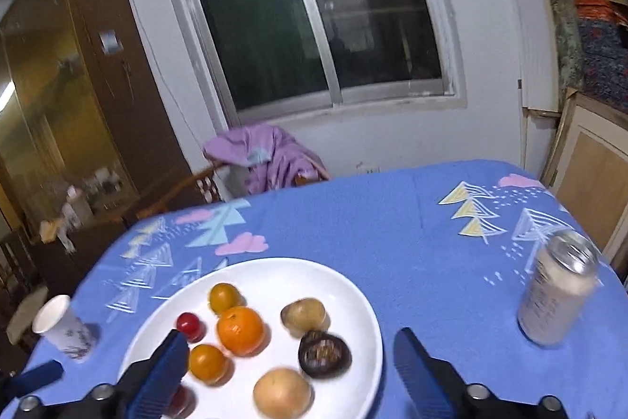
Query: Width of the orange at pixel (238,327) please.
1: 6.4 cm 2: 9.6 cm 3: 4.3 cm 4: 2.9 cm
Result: 3
